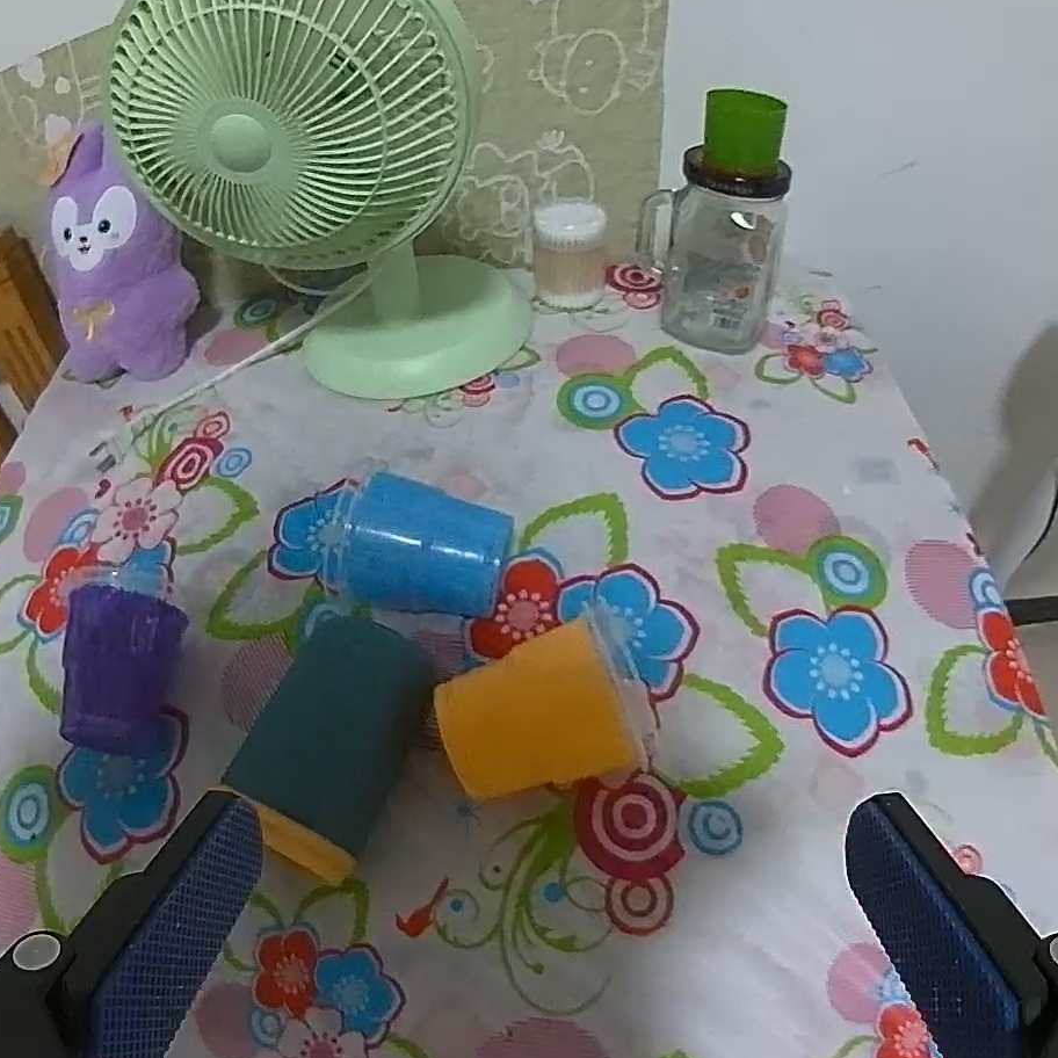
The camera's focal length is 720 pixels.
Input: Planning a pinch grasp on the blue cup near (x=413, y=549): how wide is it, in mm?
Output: It measures about 81 millimeters.
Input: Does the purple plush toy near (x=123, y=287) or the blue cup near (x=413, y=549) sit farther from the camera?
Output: The purple plush toy, I'd say.
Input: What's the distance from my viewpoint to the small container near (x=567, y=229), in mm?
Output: Roughly 470 millimeters from the viewpoint.
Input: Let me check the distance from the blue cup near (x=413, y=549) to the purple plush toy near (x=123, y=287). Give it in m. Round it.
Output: Roughly 0.36 meters.
